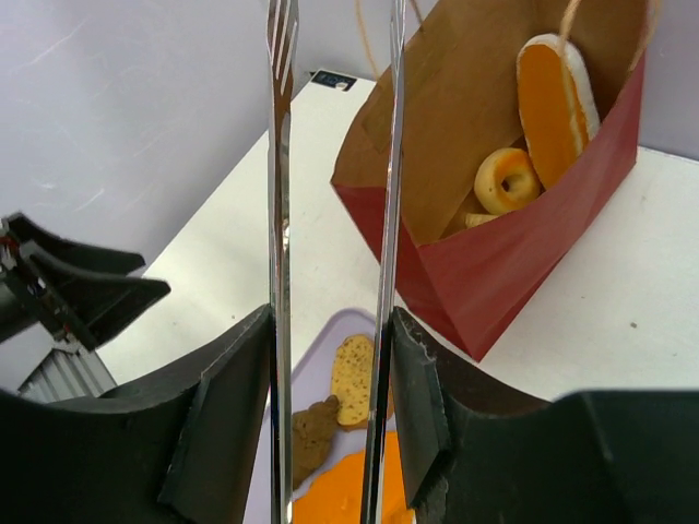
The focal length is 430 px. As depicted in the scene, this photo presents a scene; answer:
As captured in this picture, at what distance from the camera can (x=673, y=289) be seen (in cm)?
44.9

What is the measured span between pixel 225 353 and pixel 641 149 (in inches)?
24.24

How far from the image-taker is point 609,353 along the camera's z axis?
446 mm

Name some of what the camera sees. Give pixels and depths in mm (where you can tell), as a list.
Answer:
- long orange loaf [552,93]: 457 mm
- ring donut [508,180]

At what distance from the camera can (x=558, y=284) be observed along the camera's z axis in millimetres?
498

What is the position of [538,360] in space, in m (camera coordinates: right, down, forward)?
(0.209, 0.102, 0.469)

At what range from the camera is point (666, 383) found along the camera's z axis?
1.360 ft

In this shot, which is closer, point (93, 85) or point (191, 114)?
point (93, 85)

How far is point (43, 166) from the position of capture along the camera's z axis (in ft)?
2.16

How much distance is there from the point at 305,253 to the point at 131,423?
62.1cm

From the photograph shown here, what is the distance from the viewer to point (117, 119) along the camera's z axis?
2.318ft

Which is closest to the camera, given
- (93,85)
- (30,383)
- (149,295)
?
(149,295)

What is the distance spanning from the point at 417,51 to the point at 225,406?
401 millimetres

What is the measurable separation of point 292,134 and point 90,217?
0.39 m

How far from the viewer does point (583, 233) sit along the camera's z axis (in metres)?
0.48

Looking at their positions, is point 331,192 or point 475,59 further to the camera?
point 331,192

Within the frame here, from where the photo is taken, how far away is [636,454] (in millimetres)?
31

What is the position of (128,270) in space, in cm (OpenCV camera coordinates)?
(-23.9, 0.2, 45.9)
